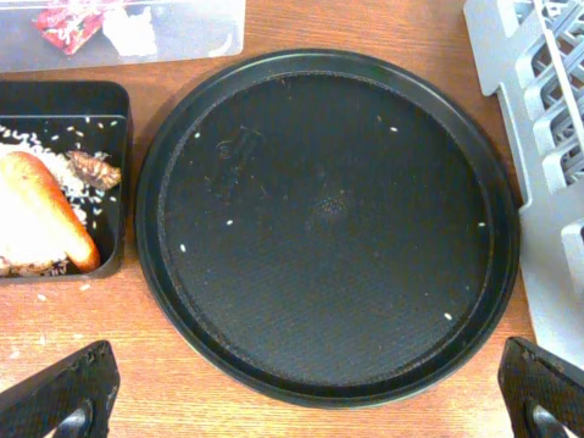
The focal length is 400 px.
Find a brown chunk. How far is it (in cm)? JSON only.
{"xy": [94, 170], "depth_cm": 35.0}
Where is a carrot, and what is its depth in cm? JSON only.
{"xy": [43, 204], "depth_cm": 32.6}
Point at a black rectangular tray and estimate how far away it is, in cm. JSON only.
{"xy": [26, 89], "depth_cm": 36.2}
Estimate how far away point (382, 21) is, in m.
0.499
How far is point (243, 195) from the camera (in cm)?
38.0
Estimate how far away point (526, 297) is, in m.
0.384
